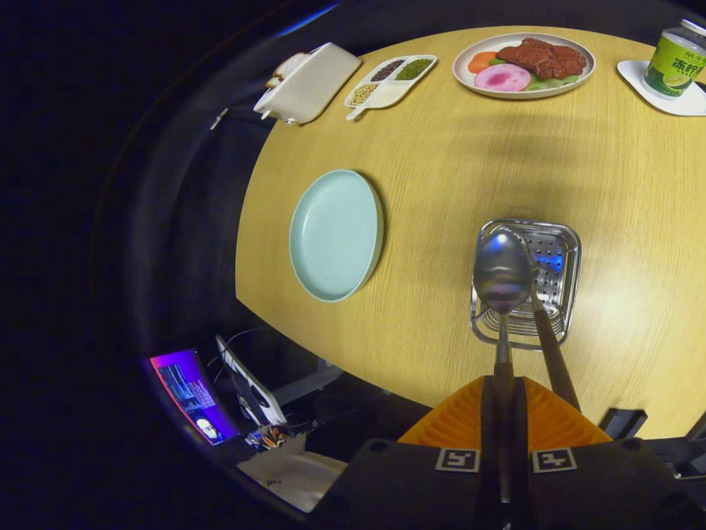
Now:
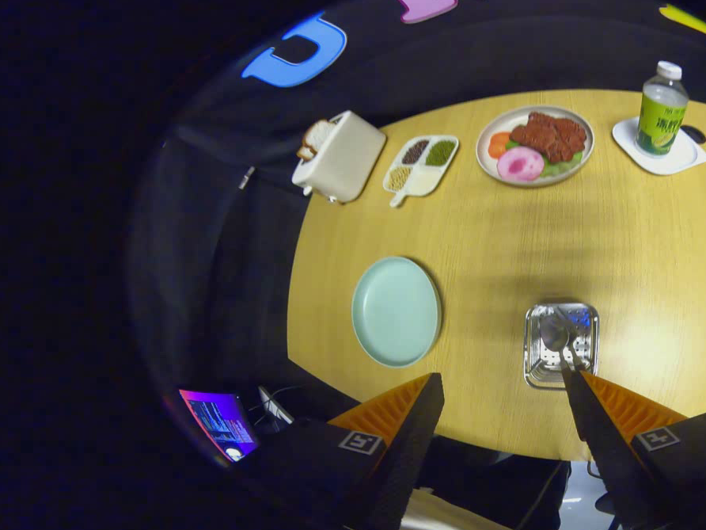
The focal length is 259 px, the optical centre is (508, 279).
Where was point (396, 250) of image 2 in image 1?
[344, 164]
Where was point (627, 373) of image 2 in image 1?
[602, 330]
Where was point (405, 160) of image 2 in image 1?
[374, 78]
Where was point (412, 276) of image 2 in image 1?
[356, 191]
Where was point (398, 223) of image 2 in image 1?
[352, 136]
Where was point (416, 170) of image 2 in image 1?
[383, 85]
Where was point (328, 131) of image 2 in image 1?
[302, 60]
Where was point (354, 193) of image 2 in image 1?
[314, 114]
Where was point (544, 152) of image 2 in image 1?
[533, 69]
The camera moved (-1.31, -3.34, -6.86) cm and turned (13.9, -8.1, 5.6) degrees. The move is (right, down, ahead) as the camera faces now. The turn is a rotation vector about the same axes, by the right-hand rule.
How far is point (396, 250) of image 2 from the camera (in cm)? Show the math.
In image 1: (344, 164)
Lens distortion: too large to triangulate
Depth ≈ 44.8 cm
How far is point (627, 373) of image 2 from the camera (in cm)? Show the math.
In image 1: (602, 330)
Lens distortion: too large to triangulate
Depth ≈ 29.9 cm
